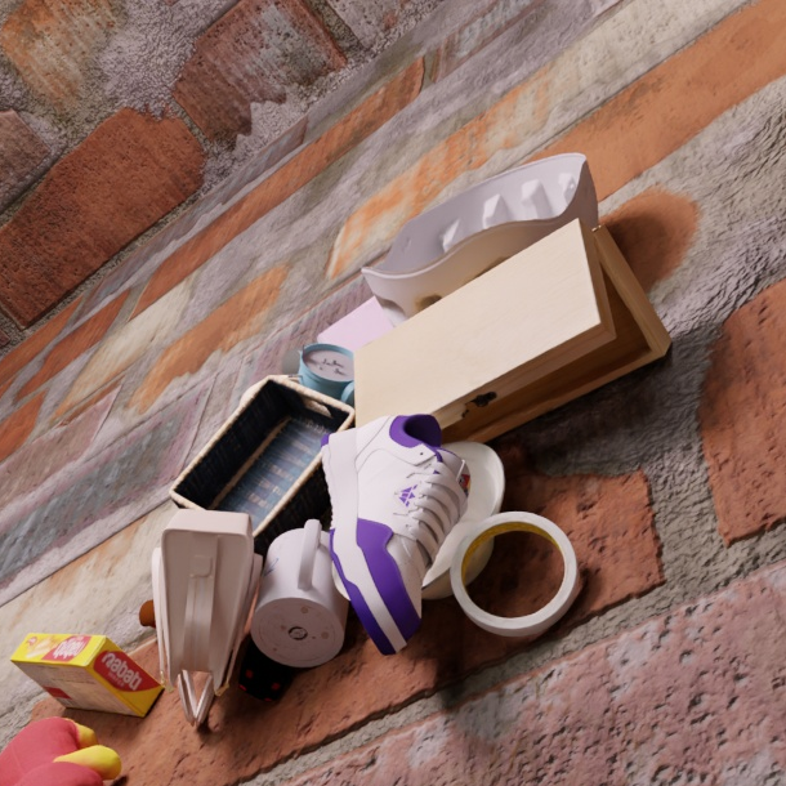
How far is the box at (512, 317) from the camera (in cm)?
105.2
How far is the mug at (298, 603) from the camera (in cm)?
106.5
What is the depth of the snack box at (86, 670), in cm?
128.9
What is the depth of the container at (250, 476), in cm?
129.1
